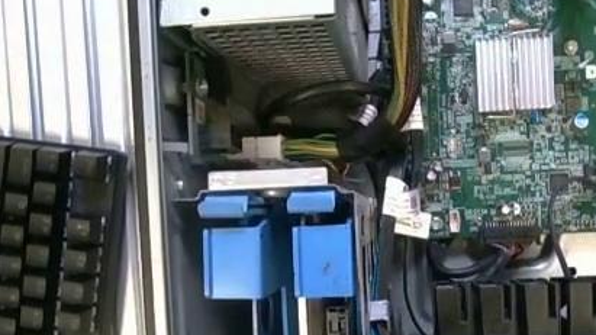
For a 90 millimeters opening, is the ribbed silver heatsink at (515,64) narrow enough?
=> yes
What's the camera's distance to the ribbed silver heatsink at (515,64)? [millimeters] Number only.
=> 329
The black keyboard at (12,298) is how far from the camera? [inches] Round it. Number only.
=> 14
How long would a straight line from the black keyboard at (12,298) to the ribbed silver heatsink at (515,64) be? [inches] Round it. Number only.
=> 13
